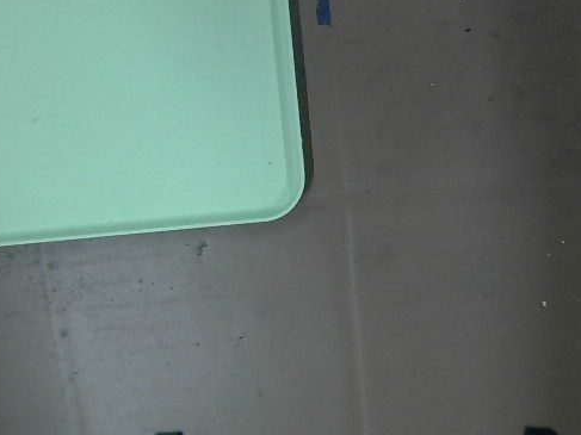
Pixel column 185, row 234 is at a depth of 0.46 m.
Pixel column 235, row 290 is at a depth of 0.46 m.
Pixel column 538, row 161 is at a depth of 0.44 m.
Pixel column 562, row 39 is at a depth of 0.42 m.
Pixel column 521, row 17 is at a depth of 0.42 m.
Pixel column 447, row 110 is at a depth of 0.43 m.
